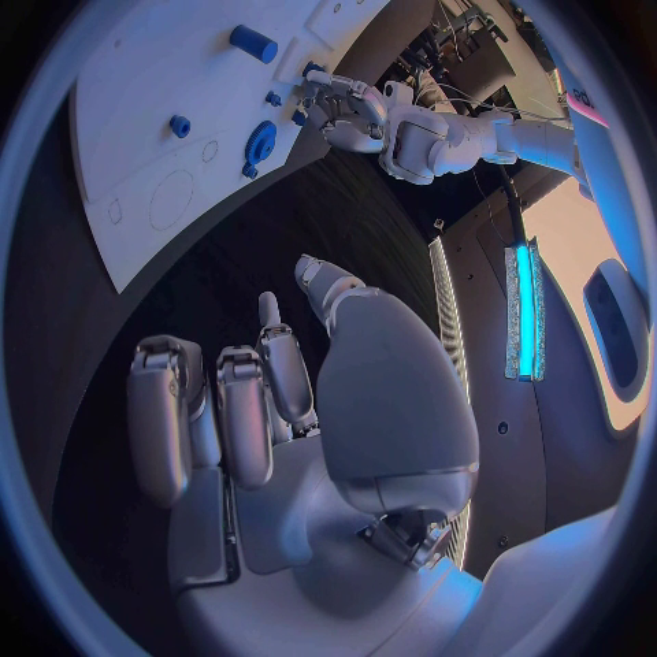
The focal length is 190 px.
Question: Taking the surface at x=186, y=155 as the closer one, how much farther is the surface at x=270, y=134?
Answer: around 8.7 cm

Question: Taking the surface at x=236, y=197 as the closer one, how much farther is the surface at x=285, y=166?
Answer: around 9.8 cm

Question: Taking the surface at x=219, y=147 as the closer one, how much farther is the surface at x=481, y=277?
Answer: around 130.8 cm

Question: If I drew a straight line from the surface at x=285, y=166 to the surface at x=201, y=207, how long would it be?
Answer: around 28.1 cm

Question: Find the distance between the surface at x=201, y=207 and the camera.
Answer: around 20.6 cm

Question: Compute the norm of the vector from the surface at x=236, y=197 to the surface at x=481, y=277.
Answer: around 214.9 cm

